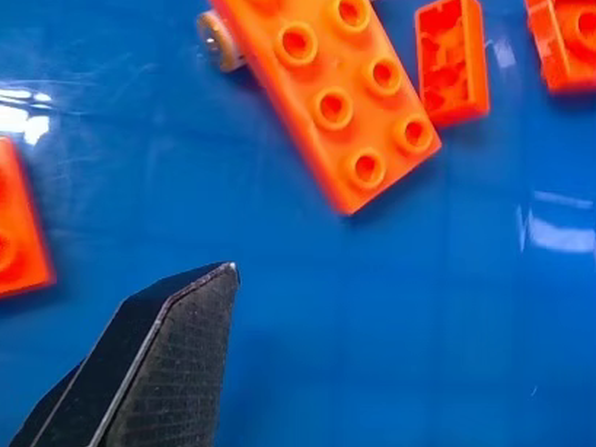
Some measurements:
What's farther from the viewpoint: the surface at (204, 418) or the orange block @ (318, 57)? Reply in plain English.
The orange block @ (318, 57) is further.

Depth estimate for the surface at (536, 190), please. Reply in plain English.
Approximately 0.163 m.

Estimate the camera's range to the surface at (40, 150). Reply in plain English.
Its depth is about 0.132 m.

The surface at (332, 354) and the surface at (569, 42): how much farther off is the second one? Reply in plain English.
I'd say 0.021 m.

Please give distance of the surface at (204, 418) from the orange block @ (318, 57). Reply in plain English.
~0.086 m

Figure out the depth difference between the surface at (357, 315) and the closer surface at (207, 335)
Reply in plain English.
It's 0.053 m farther away.

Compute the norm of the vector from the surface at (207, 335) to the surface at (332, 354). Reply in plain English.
Around 0.056 m, point to point.

